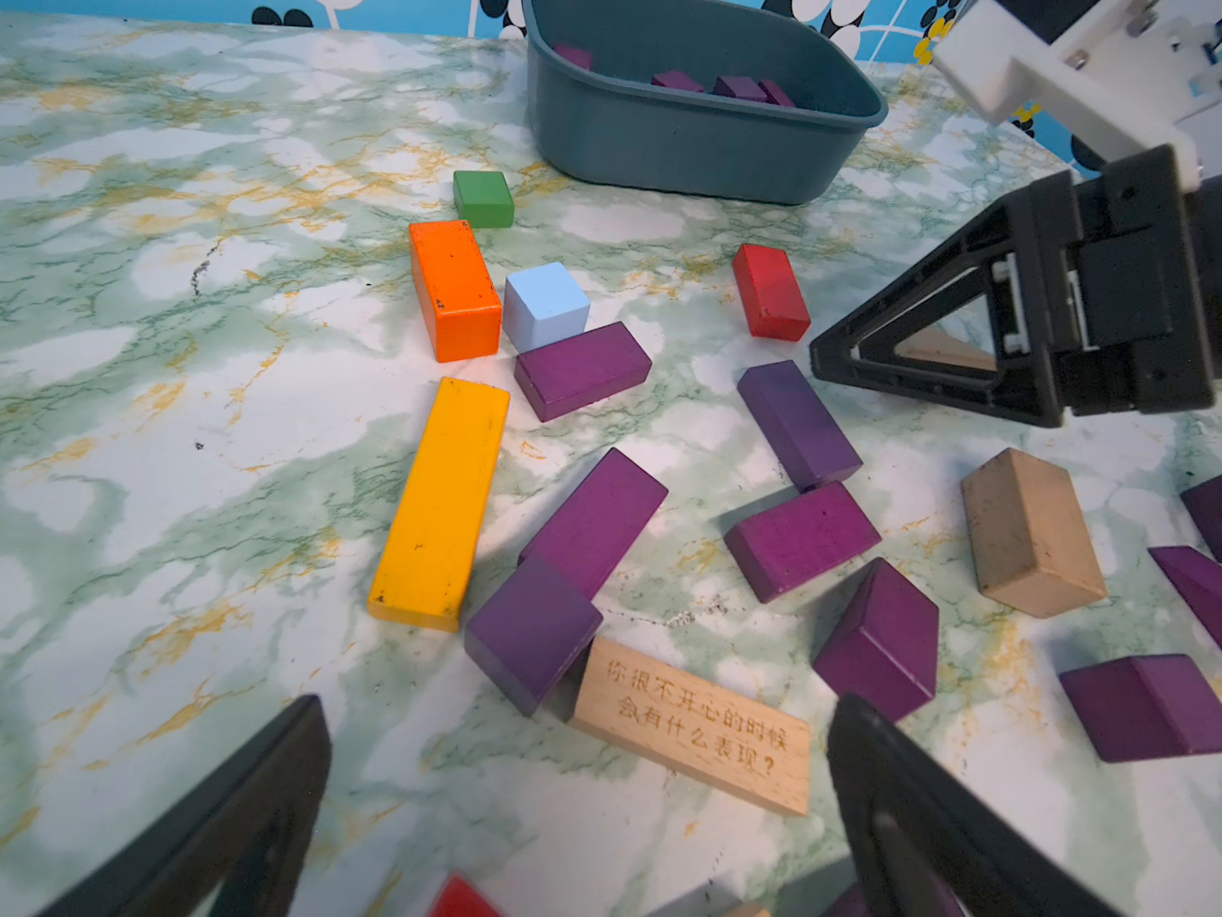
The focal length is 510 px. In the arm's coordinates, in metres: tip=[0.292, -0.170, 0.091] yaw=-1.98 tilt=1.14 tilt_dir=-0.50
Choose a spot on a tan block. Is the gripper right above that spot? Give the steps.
Tan block: at (693, 725)
Going straight down, the gripper lands at: (518, 774)
Offset right in the image ≈ 0.053 m
Offset up in the image ≈ 0.012 m
Image right, in the arm's axes = (cos(yaw), sin(yaw)) = (cos(-1.98), sin(-1.98)) = (-0.398, -0.917)
Image up, in the arm's axes = (-sin(yaw), cos(yaw)) = (0.917, -0.398)
Move = offset right * image right + offset up * image up = 0.053 * (-0.398, -0.917) + 0.012 * (0.917, -0.398) = (-0.010, -0.053) m
New position = tip + move = (0.292, -0.170) + (-0.010, -0.053) = (0.282, -0.223) m
Length of the move = sqrt((-0.010)^2 + (-0.053)^2) = 0.054 m
Lined up (within 0.02 m)? 0.054 >= 0.02, so no
